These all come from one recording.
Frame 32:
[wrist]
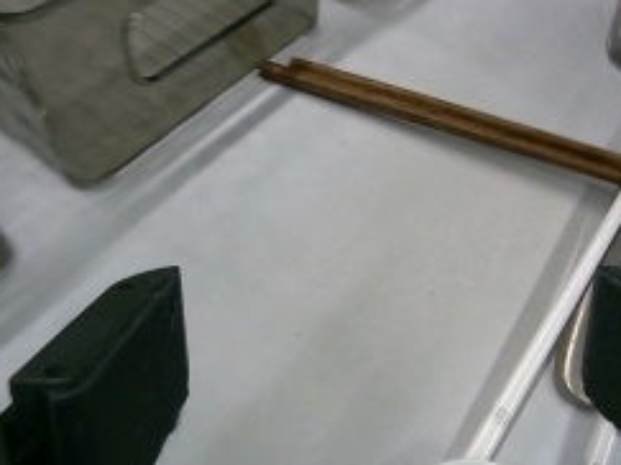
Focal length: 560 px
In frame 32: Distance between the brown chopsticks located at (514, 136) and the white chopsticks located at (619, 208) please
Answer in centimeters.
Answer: 5.3
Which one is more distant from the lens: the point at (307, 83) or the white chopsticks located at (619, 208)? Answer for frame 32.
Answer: point at (307, 83)
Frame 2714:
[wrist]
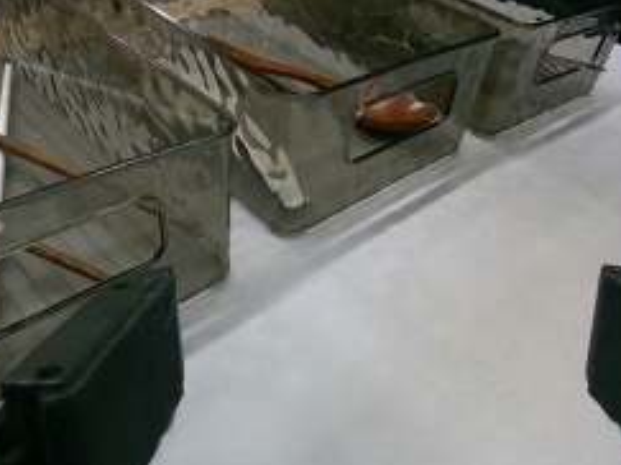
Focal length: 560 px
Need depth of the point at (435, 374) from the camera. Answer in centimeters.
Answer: 21.9
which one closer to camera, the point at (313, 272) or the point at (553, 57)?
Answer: point at (313, 272)
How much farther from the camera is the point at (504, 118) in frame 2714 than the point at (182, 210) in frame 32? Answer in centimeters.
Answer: 14.4
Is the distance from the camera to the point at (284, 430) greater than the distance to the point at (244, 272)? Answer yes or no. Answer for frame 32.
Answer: No
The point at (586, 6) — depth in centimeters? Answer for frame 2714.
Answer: 42.0
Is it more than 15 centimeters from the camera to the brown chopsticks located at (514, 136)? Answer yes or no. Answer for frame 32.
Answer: Yes
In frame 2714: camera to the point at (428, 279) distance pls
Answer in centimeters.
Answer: 26.1
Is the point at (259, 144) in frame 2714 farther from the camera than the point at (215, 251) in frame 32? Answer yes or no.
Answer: Yes
